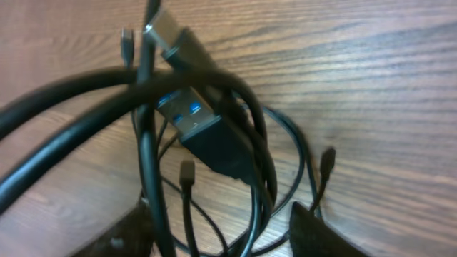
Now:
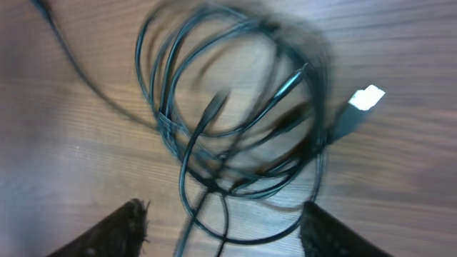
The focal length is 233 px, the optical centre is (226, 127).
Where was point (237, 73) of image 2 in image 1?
[344, 142]
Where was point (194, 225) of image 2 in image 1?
out of view
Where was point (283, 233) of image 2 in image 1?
out of view
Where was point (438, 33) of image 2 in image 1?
out of view
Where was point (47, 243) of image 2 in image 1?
out of view
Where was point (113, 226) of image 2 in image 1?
on the gripper
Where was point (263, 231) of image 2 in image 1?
out of view
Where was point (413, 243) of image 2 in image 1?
out of view
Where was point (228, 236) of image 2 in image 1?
out of view
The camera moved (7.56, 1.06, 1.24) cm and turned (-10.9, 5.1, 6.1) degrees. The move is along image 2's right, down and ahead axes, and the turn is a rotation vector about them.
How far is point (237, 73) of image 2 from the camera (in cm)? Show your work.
Match in image 1: (344, 142)
Lens distortion: small
With the camera's turn undone = (344, 142) rotated by (10.9, -5.1, -6.1) degrees = (319, 87)
Parallax in x = 319 - 237 = 82 px
Pixels from centre = 319 - 226 = 93 px
Depth = (focal length * move right - pixels from centre * move ahead) / parallax = (233 * 7.56 - 93 * 1.24) / 82 = (1761.48 - 115.32) / 82 = 1646.16 / 82 = 20.1 cm
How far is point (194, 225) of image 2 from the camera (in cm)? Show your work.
Match in image 1: out of view, so can't triangulate
Estimated depth: about 26.7 cm
